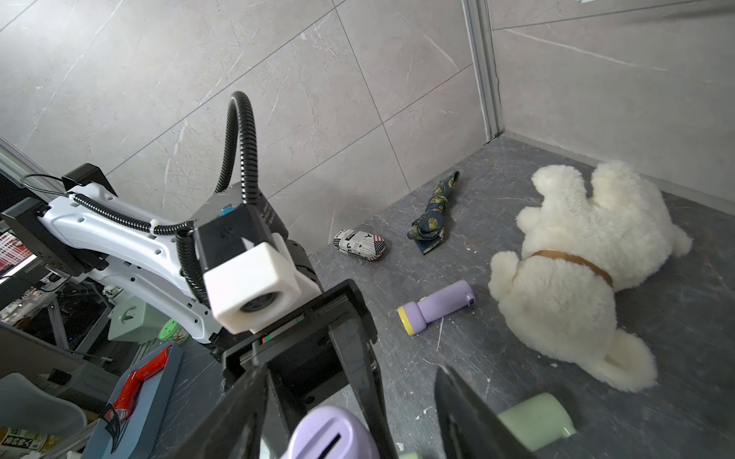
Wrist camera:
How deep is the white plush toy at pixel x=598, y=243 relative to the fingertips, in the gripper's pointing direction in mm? 198 mm.
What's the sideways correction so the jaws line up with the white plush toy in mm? My estimate is 280 mm to the right.
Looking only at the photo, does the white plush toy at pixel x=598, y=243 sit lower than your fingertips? No.
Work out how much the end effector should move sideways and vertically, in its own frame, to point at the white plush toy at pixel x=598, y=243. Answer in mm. Move the gripper 280 mm to the right and 57 mm down.
